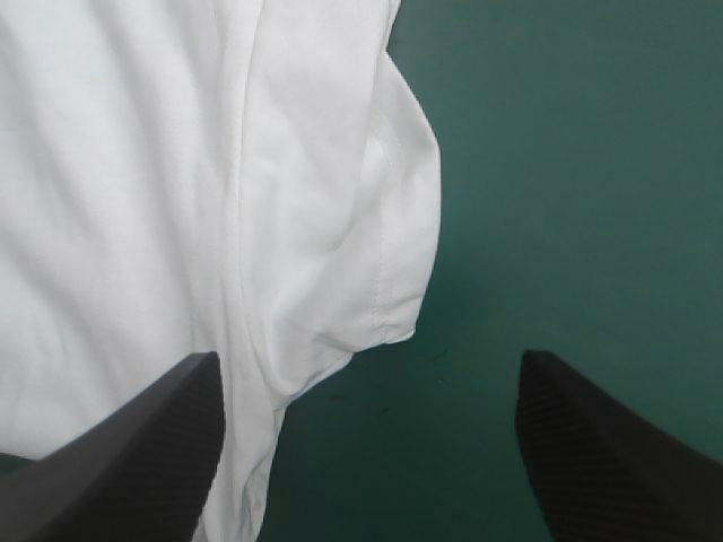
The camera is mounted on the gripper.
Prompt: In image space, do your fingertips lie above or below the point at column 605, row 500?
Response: above

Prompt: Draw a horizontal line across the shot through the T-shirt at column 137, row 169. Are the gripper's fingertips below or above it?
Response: below

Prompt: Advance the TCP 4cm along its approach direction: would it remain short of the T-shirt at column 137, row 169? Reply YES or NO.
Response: YES

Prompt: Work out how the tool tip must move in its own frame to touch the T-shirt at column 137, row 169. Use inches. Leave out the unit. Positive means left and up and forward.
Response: +3.5, +0.9, +4.3

